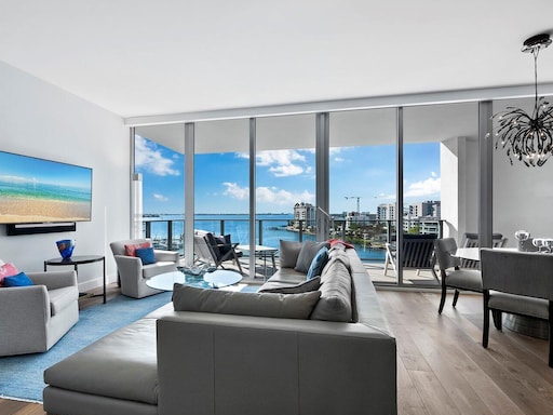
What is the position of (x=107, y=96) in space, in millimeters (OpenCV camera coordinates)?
(-2305, -1506, 4365)

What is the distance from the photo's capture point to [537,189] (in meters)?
4.67

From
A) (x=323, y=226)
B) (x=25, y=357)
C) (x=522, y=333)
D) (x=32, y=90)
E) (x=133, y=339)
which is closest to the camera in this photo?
(x=133, y=339)

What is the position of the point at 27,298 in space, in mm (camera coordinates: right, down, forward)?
(-1917, 702, 2455)

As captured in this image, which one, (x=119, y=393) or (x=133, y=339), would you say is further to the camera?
(x=133, y=339)

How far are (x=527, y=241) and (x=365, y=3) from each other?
10.1ft

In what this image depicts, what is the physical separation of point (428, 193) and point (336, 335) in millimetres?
4025

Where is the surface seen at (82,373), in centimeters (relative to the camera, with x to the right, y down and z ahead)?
(-90, 76, 148)

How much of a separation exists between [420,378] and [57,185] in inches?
168

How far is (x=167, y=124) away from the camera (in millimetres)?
5430

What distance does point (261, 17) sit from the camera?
261 cm

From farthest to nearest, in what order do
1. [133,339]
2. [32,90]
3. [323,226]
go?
[323,226]
[32,90]
[133,339]

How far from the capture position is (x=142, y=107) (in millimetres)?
4858

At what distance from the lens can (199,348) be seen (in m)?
1.34

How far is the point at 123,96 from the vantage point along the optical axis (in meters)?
4.37

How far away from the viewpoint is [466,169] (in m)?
4.73

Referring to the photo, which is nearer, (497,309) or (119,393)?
(119,393)

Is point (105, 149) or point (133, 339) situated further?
point (105, 149)

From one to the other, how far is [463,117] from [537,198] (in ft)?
5.01

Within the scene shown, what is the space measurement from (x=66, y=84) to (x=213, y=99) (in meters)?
1.80

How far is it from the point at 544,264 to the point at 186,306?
8.75ft

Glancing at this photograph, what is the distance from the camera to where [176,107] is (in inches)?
192

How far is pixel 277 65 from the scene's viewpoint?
348 cm
